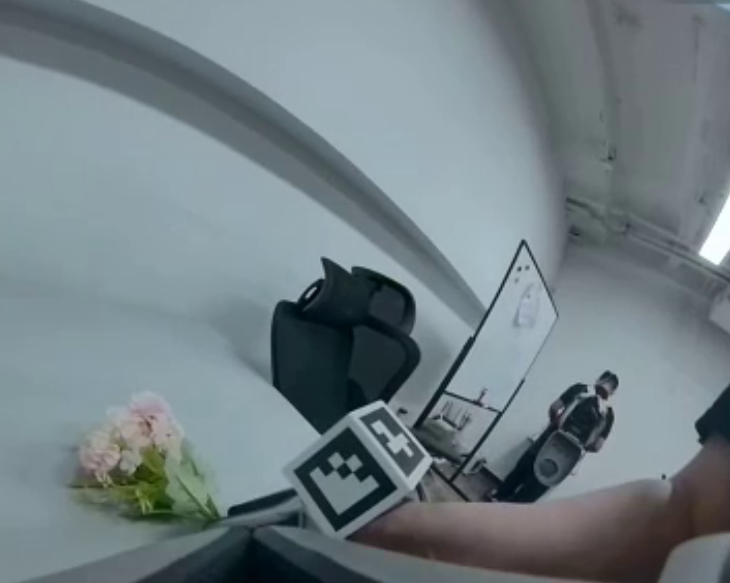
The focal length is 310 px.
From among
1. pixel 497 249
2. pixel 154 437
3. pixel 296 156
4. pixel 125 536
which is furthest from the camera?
pixel 497 249

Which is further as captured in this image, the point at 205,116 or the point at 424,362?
the point at 424,362

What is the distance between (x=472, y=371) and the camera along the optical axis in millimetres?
1819

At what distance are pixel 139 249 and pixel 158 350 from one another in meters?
0.461

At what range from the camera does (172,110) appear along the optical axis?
80.6 cm

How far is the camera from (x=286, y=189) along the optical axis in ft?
3.873

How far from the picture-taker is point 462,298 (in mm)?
2544

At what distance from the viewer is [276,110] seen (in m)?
0.962

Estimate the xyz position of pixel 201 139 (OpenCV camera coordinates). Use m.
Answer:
(-0.471, -0.511, 0.898)

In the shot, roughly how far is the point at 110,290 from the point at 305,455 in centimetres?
96.4

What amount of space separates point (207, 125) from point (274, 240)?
0.476m

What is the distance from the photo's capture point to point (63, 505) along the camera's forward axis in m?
0.139

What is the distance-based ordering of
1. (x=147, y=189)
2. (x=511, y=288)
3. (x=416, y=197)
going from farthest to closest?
(x=511, y=288), (x=416, y=197), (x=147, y=189)

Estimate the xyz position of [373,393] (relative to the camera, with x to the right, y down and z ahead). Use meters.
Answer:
(0.041, 0.362, 1.111)

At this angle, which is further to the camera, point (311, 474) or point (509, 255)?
point (509, 255)

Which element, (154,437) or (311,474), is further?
(154,437)

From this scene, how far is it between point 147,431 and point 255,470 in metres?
0.183

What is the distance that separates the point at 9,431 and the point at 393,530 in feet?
1.287

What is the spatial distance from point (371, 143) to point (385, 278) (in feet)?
1.753

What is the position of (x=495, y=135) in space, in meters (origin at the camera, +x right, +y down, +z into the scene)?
(0.806, -0.943, 1.944)

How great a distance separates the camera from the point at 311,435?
0.570 m

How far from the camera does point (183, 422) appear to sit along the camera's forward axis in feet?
1.212

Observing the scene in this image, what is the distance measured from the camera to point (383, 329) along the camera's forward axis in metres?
1.095
